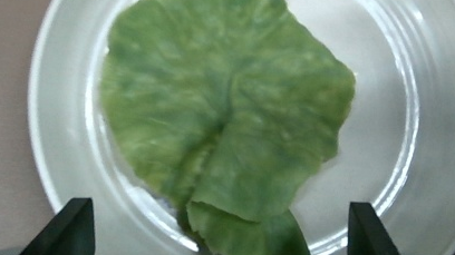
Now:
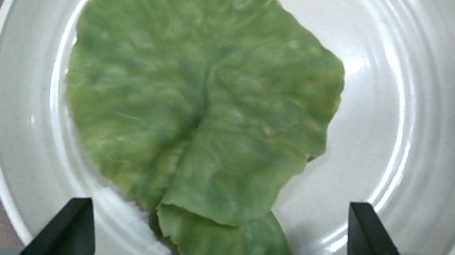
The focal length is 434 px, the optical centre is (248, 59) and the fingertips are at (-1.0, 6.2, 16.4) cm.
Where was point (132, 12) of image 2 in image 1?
[159, 25]
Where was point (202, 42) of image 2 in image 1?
[225, 53]
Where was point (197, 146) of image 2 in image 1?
[223, 149]
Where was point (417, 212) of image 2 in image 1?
[419, 211]
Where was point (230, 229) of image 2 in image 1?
[253, 225]
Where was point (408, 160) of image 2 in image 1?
[412, 163]
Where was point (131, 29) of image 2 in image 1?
[159, 40]
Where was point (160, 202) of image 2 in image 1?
[190, 200]
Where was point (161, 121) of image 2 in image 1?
[188, 126]
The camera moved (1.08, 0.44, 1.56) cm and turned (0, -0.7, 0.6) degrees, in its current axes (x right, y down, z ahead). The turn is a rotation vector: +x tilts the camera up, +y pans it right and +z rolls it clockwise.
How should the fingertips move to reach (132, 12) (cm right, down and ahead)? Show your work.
In image 1: (159, 25)
Lens distortion: small
With the camera's turn undone = (159, 25) rotated by (0, 0.7, -0.6) degrees = (164, 26)
Parallax in x = 164 − 132 = 32 px
Pixels from centre = 164 − 248 = -84 px
Depth = (focal length × move right − pixels from centre × move ahead) ÷ parallax = (434 × 1.08 − (-84) × 1.56) ÷ 32 = (468.72 − (-131.04)) ÷ 32 = 599.76 ÷ 32 = 18.7 cm
Right of the camera = (x − centre x) × depth ÷ focal length = (132 − 248) × 18.7 ÷ 434 = -5.0 cm
Down from the camera = (y − centre y) × depth ÷ focal length = (12 − 59) × 18.7 ÷ 434 = -2.0 cm
Offset = (right, down, depth) − fingertips = (-5.0, -2.0, 18.7) − (-1.0, 6.2, 16.4) = (-4.0, -8.2, 2.3) cm
Between the fingers? no
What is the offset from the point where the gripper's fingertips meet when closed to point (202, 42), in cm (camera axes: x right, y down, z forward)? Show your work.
In image 1: (225, 53)
Lens distortion: small
With the camera's turn undone = (225, 53) rotated by (0, 0.7, -0.6) degrees = (230, 53)
Parallax in x = 230 − 202 = 28 px
Pixels from centre = 230 − 248 = -18 px
Depth = (focal length × move right − pixels from centre × move ahead) ÷ parallax = (434 × 1.08 − (-18) × 1.56) ÷ 28 = (468.72 − (-28.08)) ÷ 28 = 496.8 ÷ 28 = 17.7 cm
Right of the camera = (x − centre x) × depth ÷ focal length = (202 − 248) × 17.7 ÷ 434 = -1.9 cm
Down from the camera = (y − centre y) × depth ÷ focal length = (42 − 59) × 17.7 ÷ 434 = -0.7 cm
Offset = (right, down, depth) − fingertips = (-1.9, -0.7, 17.7) − (-1.0, 6.2, 16.4) = (-0.9, -6.9, 1.3) cm
Between the fingers? no
